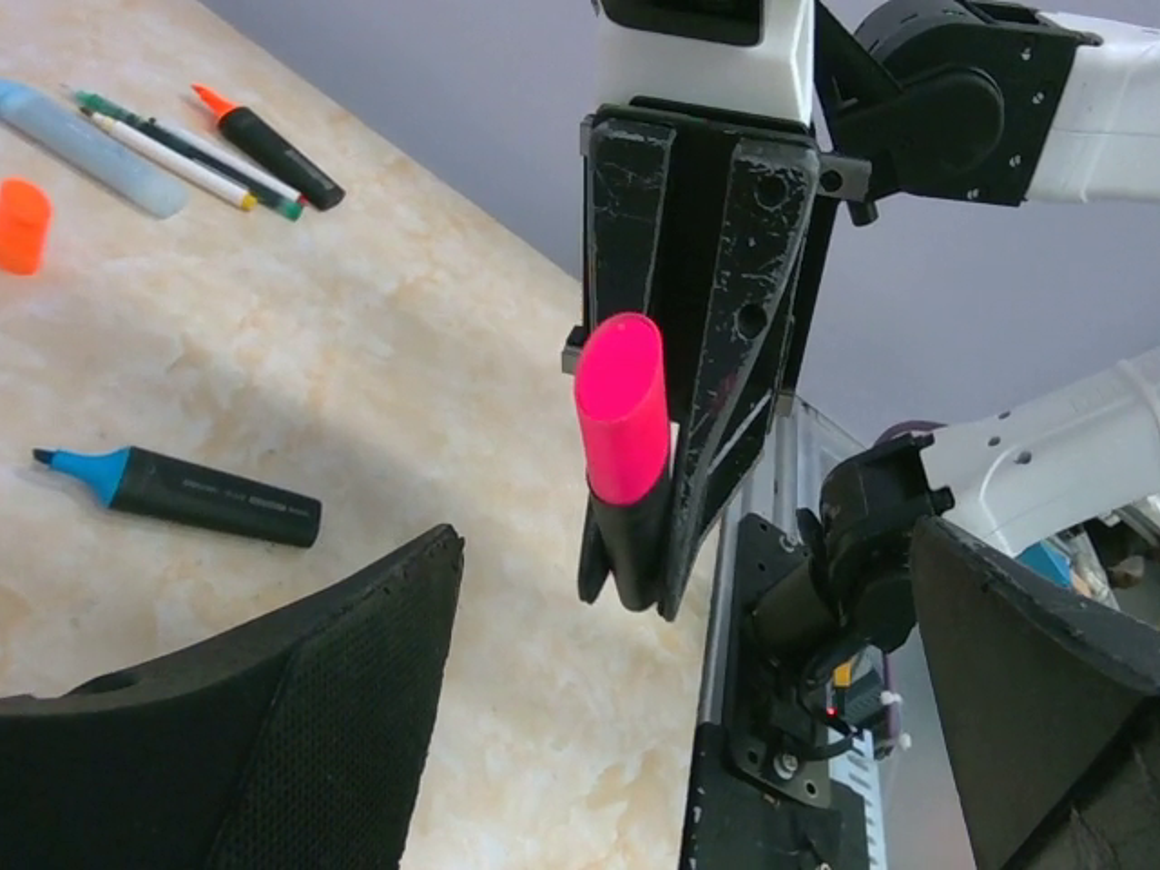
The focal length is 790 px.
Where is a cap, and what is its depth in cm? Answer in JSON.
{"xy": [24, 212], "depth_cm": 31.5}
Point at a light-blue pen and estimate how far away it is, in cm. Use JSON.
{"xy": [60, 131], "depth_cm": 37.4}
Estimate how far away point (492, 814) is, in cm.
31.2
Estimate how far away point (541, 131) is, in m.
0.63
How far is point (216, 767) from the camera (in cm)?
7.0
